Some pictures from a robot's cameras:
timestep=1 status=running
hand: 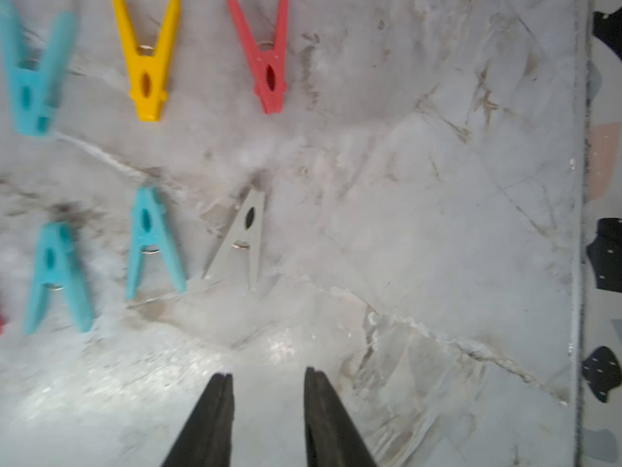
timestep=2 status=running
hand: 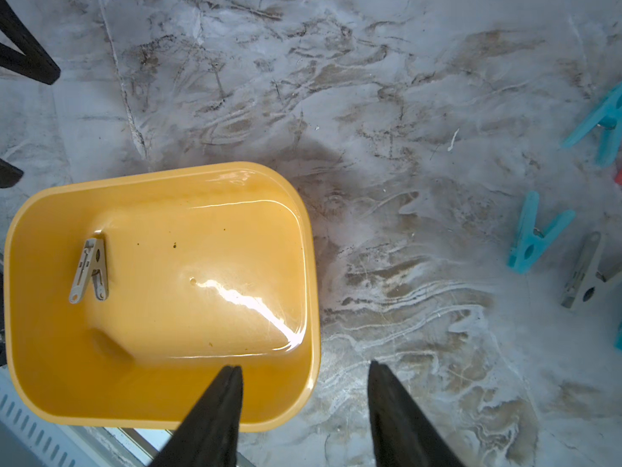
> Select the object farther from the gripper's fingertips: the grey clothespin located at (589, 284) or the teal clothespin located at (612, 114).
the teal clothespin
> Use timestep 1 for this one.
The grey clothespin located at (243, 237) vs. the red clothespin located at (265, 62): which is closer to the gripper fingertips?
the grey clothespin
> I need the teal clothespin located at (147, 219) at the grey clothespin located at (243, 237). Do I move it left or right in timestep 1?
right
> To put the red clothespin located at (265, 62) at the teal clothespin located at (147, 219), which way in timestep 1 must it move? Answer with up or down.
down
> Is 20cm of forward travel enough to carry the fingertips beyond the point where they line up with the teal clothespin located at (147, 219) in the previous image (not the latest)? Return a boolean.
true
